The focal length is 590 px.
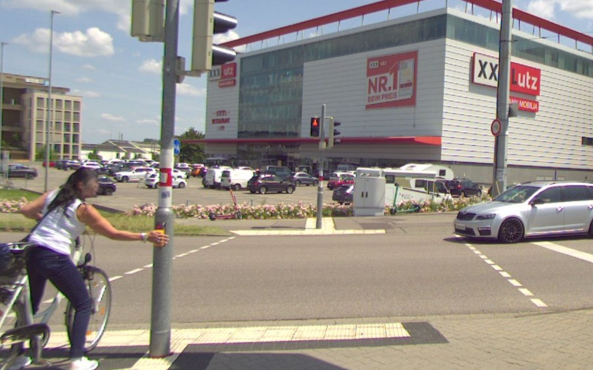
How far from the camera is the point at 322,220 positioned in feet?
62.1

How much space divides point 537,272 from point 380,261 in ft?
8.97

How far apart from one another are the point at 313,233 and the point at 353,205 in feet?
20.1

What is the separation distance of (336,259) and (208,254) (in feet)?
8.73

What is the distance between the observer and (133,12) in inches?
201

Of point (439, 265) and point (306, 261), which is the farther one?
point (306, 261)

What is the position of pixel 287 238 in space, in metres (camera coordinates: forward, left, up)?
(15.11, 0.22, -1.30)

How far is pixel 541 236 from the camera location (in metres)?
14.2

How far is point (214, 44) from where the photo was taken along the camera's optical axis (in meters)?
5.01

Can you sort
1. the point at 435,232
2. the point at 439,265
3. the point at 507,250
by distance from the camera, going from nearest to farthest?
the point at 439,265 < the point at 507,250 < the point at 435,232

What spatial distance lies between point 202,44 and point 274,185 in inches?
1913

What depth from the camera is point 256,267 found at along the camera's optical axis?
9904 mm

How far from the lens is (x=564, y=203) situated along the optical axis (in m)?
13.8

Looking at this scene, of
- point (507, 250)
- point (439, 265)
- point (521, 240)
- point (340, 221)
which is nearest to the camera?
point (439, 265)

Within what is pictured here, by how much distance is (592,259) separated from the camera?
1008cm

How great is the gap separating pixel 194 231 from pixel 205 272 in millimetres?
6932

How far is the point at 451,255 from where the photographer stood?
11.0 meters

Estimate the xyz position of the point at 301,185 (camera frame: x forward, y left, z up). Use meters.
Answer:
(68.78, -0.72, -0.02)

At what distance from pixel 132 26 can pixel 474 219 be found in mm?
10508

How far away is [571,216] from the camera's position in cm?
1373

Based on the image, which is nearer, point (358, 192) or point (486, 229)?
point (486, 229)

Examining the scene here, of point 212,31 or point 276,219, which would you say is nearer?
point 212,31

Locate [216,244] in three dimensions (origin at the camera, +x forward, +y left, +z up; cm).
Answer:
(1398, 180, -131)
